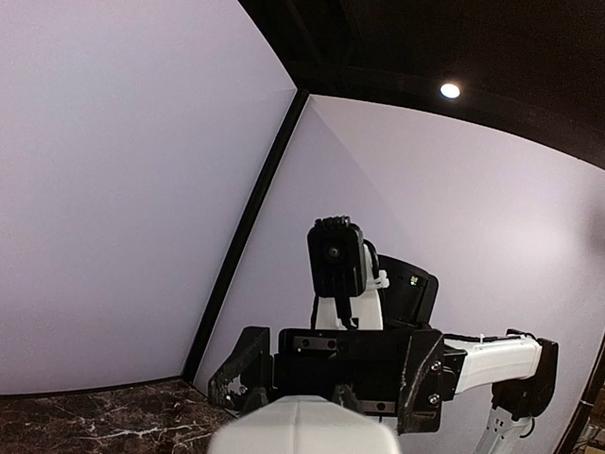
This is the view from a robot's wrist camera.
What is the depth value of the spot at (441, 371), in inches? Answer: 7.0 in.
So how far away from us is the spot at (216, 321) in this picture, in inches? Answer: 36.0 in.
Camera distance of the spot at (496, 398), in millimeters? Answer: 389 mm.
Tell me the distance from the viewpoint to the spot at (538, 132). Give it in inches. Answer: 77.6 in.
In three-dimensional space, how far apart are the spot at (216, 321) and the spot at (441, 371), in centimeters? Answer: 82.7 cm.
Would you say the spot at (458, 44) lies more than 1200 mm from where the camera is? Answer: Yes.
